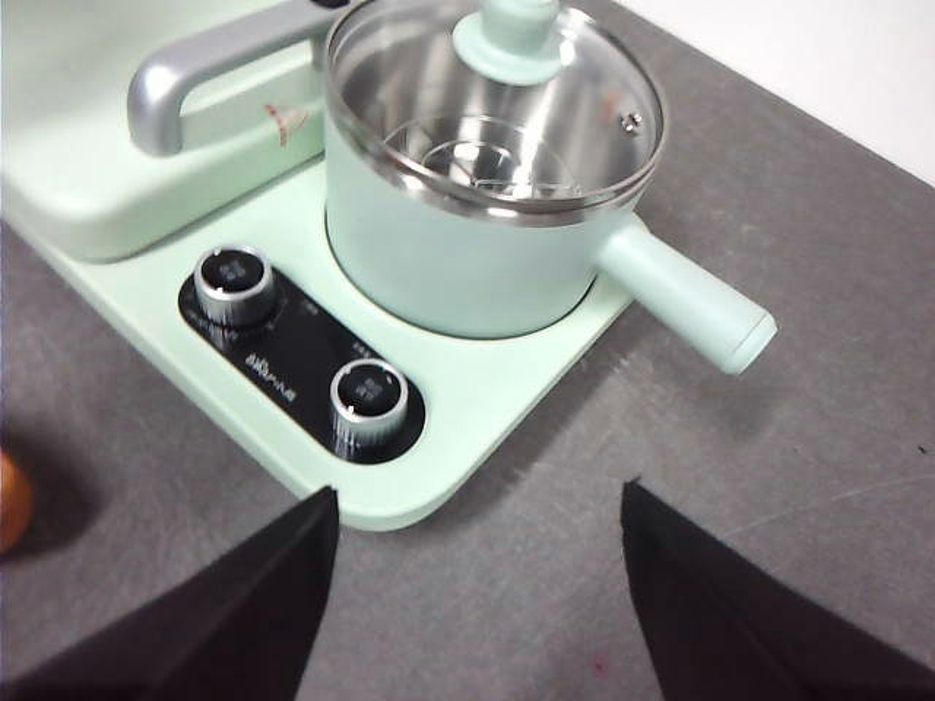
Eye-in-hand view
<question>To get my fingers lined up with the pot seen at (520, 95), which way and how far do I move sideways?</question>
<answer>Right: 19 millimetres</answer>
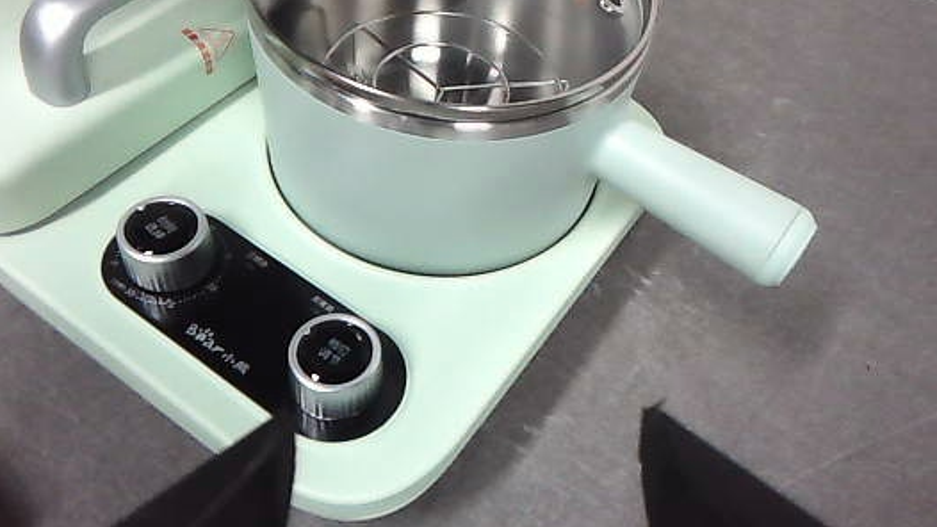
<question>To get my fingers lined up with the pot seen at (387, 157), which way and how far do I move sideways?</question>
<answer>Left: 29 millimetres</answer>
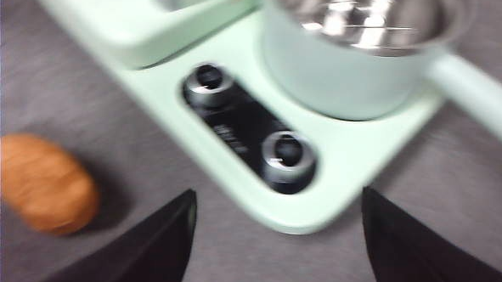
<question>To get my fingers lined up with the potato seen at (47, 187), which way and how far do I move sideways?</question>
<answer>Left: 161 millimetres</answer>
